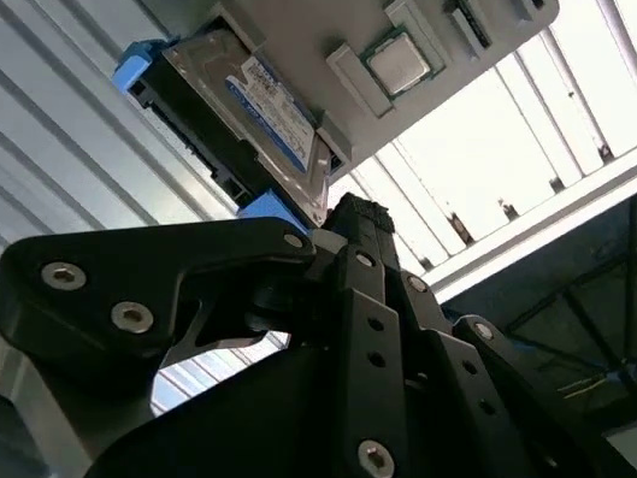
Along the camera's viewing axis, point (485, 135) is 351 millimeters out.
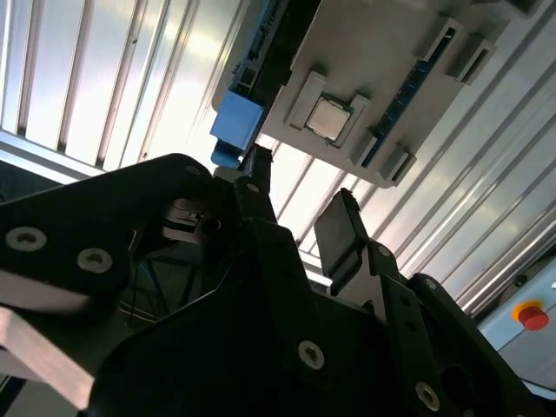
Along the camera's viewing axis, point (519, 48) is 310 millimeters out.
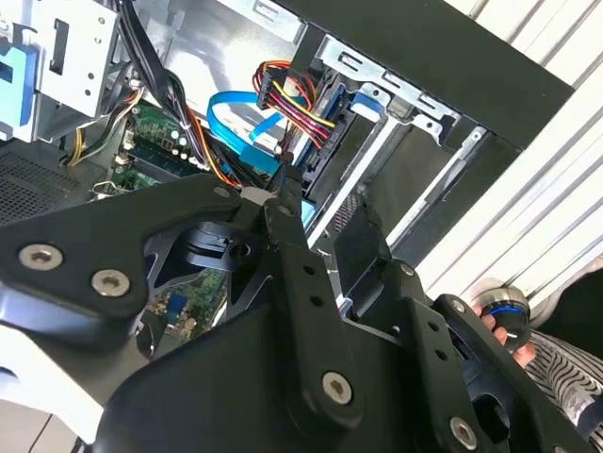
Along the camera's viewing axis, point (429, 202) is 224 millimeters out.
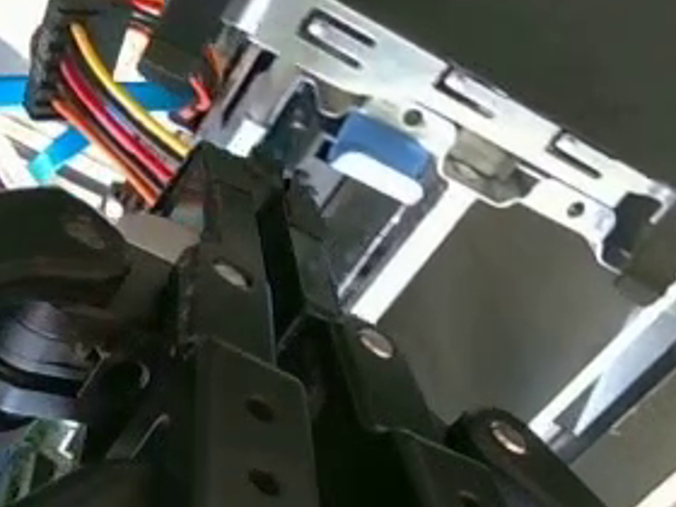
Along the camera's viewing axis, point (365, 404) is 120 millimeters out.
